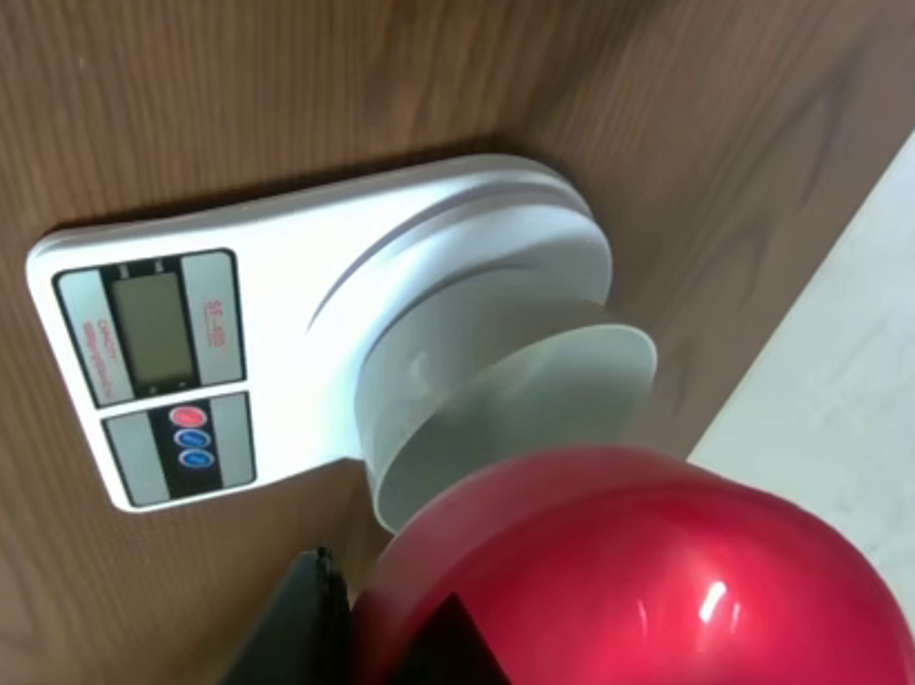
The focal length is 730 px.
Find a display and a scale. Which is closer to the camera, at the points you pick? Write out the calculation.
Display: pixel (145, 294), depth ≈ 22.9 cm
Scale: pixel (361, 319), depth ≈ 26.1 cm
Compare the depths: 22.9 < 26.1
Closer: display
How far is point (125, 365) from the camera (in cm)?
25.0
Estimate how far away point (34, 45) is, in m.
0.179
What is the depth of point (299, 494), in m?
0.401
